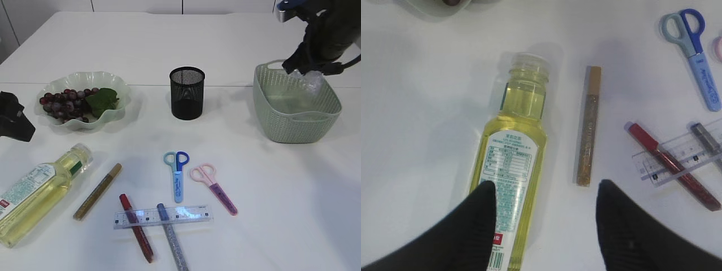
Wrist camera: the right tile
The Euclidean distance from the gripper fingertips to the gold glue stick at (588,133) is 7.3 inches.
